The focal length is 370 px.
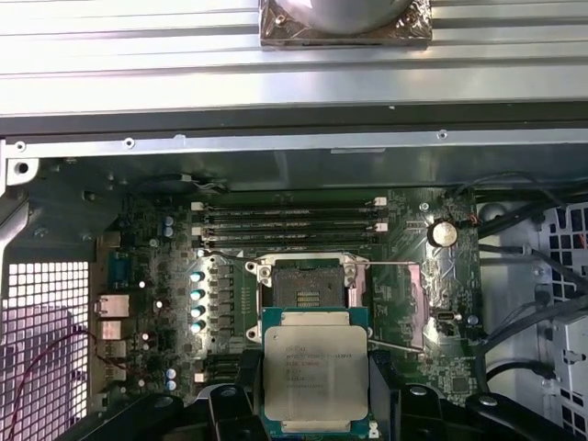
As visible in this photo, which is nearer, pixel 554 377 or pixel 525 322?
pixel 525 322

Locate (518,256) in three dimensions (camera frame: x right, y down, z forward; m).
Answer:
(0.198, 0.028, 0.315)

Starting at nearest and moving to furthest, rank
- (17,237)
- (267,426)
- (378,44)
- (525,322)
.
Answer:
(267,426)
(17,237)
(525,322)
(378,44)

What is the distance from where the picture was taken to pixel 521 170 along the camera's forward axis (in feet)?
0.844

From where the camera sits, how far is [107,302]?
0.276 meters

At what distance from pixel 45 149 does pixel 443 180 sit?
263mm

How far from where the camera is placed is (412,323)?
11.74 inches

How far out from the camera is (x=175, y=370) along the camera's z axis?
11.70 inches

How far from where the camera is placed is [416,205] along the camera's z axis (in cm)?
30.6

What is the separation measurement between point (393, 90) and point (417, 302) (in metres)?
0.194

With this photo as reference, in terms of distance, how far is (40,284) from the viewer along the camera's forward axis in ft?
0.722

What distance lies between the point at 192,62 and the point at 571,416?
444 mm

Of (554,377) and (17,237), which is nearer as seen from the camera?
(17,237)

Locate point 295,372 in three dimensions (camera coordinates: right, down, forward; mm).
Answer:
(1, 61, 150)

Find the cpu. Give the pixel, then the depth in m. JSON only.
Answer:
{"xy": [316, 368], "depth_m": 0.150}

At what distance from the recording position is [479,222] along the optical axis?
0.286 metres

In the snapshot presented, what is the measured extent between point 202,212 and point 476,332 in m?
0.243

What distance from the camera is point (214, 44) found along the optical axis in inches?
13.59
